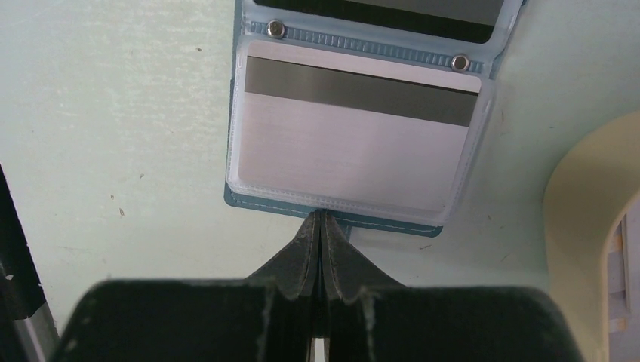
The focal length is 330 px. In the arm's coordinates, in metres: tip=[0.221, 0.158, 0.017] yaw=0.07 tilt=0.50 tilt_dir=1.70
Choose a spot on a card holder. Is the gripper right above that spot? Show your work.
Card holder: pixel (363, 96)
Going straight down, the gripper lands at: (319, 209)
Error right in the image ≈ 0.016 m
Error up in the image ≈ 0.056 m
Image right, in the arm's axes = (cos(yaw), sin(yaw)) = (cos(0.07), sin(0.07)) = (0.998, 0.070)
Image up, in the arm's axes = (-sin(yaw), cos(yaw)) = (-0.070, 0.998)
Move = error right × image right + error up × image up = 0.016 × (0.998, 0.070) + 0.056 × (-0.070, 0.998) = (0.012, 0.057) m
Goal = tip + move = (0.221, 0.158) + (0.012, 0.057) = (0.233, 0.215) m
Length of the move = √(0.012² + 0.057²) = 0.058 m
Lined up (within 0.02 m)? 0.058 ≥ 0.02, so no
